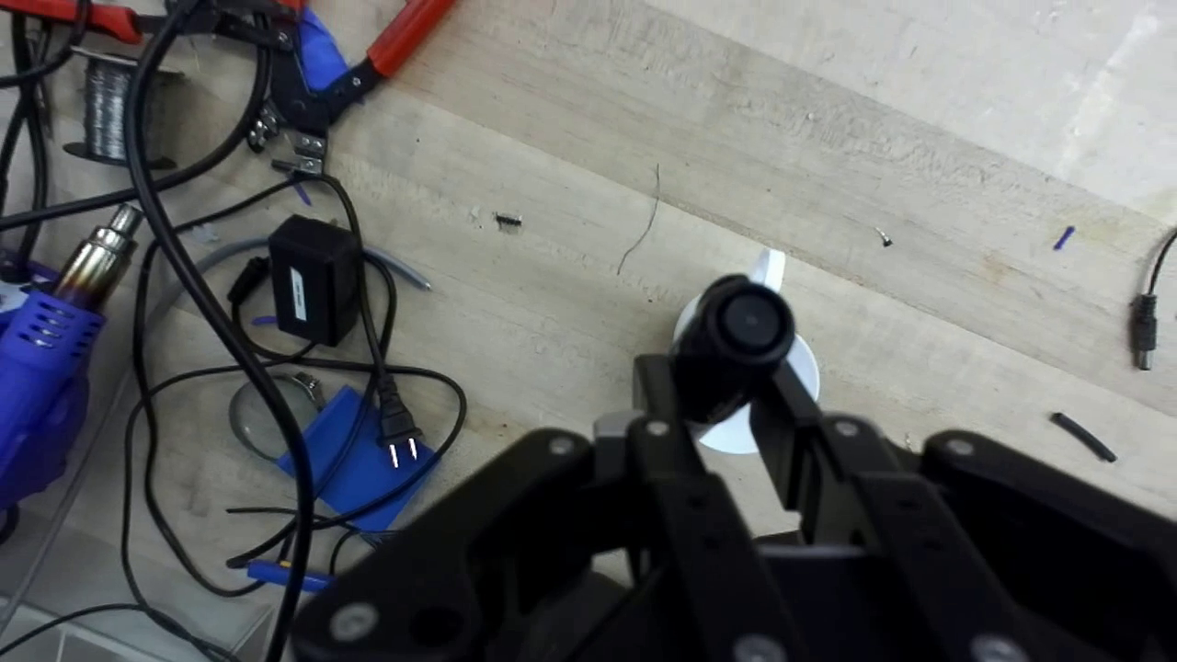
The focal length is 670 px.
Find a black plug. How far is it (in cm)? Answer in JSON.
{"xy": [1142, 329], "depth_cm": 37.3}
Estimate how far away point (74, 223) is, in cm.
42.7
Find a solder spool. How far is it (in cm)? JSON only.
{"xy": [108, 67], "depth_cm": 35.4}
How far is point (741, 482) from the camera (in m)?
0.432
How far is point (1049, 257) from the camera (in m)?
0.373
